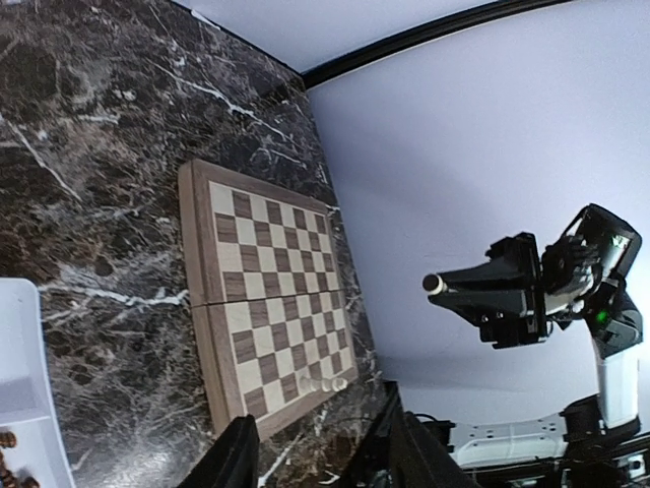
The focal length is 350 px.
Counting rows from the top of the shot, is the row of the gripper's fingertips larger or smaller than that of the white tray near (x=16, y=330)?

larger

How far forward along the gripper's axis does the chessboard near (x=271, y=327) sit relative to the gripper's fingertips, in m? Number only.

0.238

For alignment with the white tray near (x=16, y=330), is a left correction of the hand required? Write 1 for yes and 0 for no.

1

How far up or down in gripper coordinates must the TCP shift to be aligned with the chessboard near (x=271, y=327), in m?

0.144 down

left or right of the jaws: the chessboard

left

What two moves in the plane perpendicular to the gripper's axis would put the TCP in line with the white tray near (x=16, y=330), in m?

0.195 to the left, 0.029 down

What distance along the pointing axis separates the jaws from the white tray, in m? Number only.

0.062

